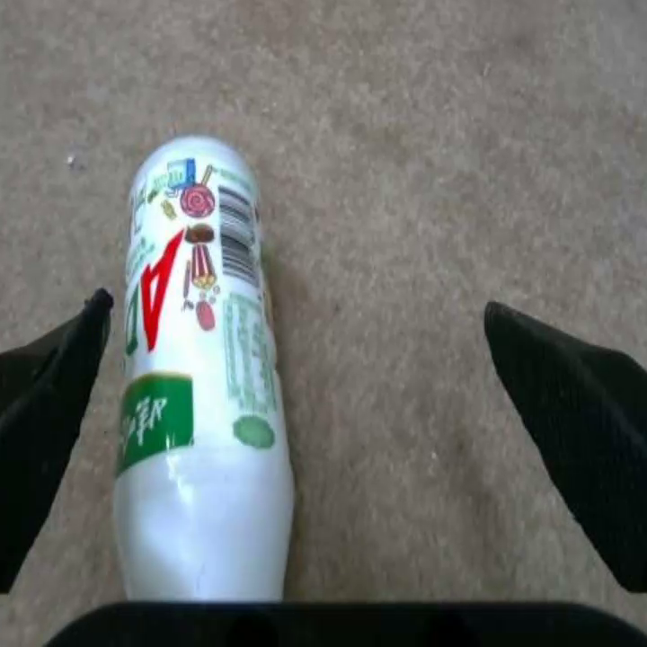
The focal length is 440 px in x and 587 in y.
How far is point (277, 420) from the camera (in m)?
0.12
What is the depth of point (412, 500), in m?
0.16
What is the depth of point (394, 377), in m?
0.18
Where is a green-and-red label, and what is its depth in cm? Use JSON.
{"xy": [156, 425], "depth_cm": 10.8}
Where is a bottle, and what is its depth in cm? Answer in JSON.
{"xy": [204, 477], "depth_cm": 10.3}
